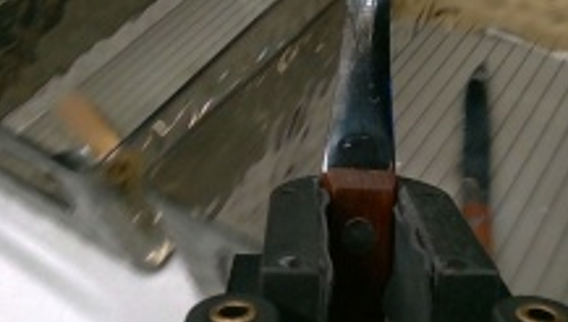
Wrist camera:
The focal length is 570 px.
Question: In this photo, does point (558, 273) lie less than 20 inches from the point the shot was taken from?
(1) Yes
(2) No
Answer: (1) Yes

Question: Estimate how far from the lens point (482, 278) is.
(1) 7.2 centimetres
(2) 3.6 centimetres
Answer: (1) 7.2 centimetres

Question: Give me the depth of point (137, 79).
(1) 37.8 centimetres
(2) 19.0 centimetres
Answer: (1) 37.8 centimetres

